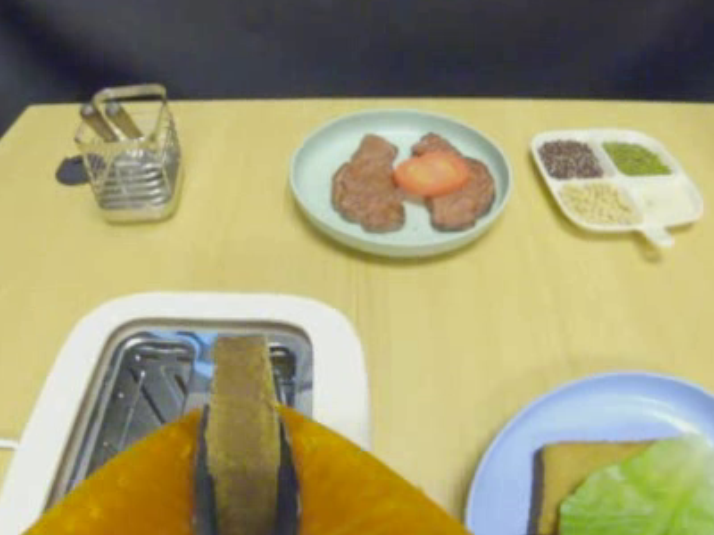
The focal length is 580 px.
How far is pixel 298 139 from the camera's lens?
61.7 centimetres

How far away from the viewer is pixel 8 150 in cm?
58.4

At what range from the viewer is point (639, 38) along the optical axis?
2.300ft

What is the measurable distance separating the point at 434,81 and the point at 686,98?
17.51 inches

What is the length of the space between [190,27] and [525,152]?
17.54 inches

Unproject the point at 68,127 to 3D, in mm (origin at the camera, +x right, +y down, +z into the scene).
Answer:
(-356, -191, 629)

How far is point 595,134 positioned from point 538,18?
232mm

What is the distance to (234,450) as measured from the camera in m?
0.12

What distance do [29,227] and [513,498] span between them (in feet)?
1.58

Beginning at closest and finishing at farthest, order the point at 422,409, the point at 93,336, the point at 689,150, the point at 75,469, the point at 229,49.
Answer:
1. the point at 75,469
2. the point at 93,336
3. the point at 422,409
4. the point at 689,150
5. the point at 229,49

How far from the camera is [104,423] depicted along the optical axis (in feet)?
0.65

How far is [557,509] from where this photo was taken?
294mm

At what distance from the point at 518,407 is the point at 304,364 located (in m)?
0.21

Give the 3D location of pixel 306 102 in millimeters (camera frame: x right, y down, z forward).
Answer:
(-61, -235, 690)

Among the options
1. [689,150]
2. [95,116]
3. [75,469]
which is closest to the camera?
[75,469]

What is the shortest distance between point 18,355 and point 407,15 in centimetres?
61.9

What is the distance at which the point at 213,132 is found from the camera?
24.51 inches

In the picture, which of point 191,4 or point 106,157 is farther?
point 191,4

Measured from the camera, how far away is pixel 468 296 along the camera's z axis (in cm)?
44.3

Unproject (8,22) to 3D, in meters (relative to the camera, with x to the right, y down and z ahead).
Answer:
(-0.462, -0.363, 0.595)

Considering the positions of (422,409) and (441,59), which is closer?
(422,409)

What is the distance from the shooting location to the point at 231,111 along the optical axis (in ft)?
2.18

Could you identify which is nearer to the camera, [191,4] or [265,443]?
[265,443]
